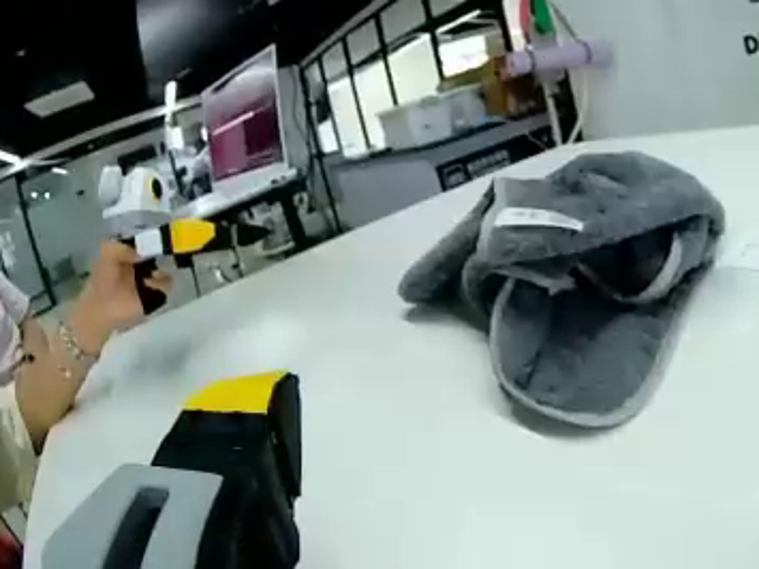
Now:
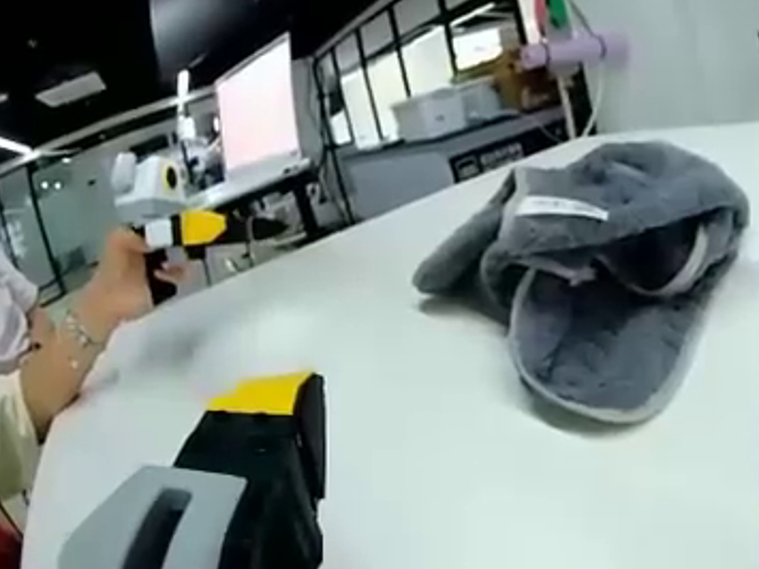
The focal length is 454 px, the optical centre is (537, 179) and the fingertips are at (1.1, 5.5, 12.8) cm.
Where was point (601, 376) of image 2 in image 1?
[578, 382]
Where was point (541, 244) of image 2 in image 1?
[520, 255]
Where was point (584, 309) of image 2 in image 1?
[563, 316]
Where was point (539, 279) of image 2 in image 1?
[519, 288]
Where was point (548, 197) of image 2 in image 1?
[526, 208]
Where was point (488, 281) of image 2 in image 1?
[469, 290]
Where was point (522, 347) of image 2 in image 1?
[502, 354]
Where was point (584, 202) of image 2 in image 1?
[561, 213]
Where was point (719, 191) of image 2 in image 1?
[694, 200]
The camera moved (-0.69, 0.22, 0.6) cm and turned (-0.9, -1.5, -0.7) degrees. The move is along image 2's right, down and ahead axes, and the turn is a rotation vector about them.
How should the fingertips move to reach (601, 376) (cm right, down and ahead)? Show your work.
Same point in image 1: (578, 382)
Lens distortion: too large to triangulate
Estimated depth ≈ 22.2 cm
Right of the camera ≈ 3.4 cm
Down from the camera ≈ 10.4 cm
Offset = (right, down, depth) - fingertips = (3.4, 10.4, 22.2) - (1.1, 5.5, 12.8) = (2.3, 4.9, 9.4) cm
Is that point where the fingertips would close? no
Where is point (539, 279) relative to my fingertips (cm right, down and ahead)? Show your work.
Same point in image 1: (519, 288)
Lens distortion: small
With the camera's turn undone = (519, 288) rotated by (0.9, 1.5, 0.7) degrees = (530, 280)
Disparity in x = 530 - 539 = -9 px, too small to triangulate
Estimated depth ≈ 29.7 cm
Right of the camera = (x - centre x) · depth / focal length = (539 - 537) · 29.7 / 454 = 0.1 cm
Down from the camera = (y - centre y) · depth / focal length = (279 - 179) · 29.7 / 454 = 6.5 cm
Offset = (right, down, depth) - fingertips = (0.1, 6.5, 29.7) - (1.1, 5.5, 12.8) = (-1.0, 1.0, 16.9) cm
Is that point where the fingertips would close? no
